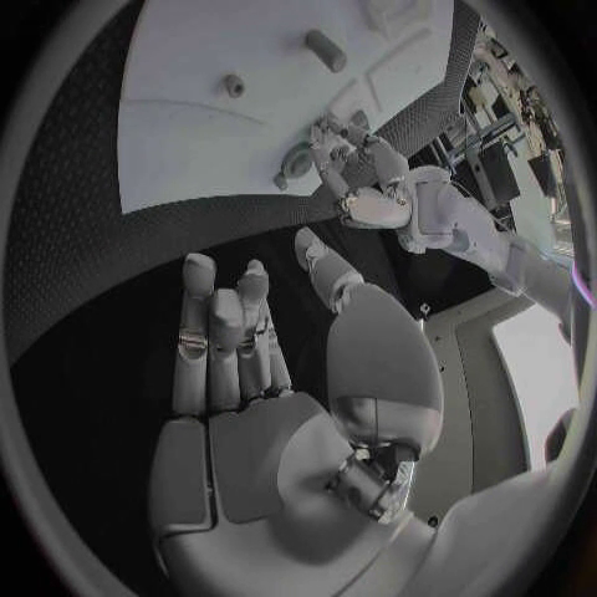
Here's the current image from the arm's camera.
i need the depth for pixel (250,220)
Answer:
35 cm
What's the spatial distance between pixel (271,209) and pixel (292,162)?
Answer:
15 cm
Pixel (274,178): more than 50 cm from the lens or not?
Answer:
no
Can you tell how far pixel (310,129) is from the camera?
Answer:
19 cm
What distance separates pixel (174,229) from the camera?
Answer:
21 cm
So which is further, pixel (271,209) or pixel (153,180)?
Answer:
pixel (271,209)
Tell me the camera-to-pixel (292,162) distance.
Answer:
22 cm
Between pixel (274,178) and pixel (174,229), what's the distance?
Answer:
17 cm
